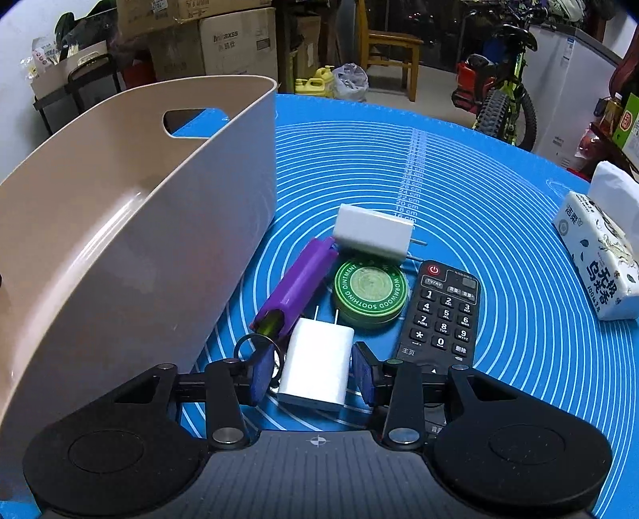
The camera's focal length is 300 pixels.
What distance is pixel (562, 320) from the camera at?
Around 7.3 inches.
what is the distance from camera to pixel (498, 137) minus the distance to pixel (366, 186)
It's 6.8 inches deeper.
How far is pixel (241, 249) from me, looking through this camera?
The camera is 7.4 inches from pixel (241, 249).
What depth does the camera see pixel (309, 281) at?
Close to 7.0 inches.
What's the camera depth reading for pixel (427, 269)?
Roughly 7.9 inches.
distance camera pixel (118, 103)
About 7.9 inches from the camera.
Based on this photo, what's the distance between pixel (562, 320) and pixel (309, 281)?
Just about 8.4 inches.
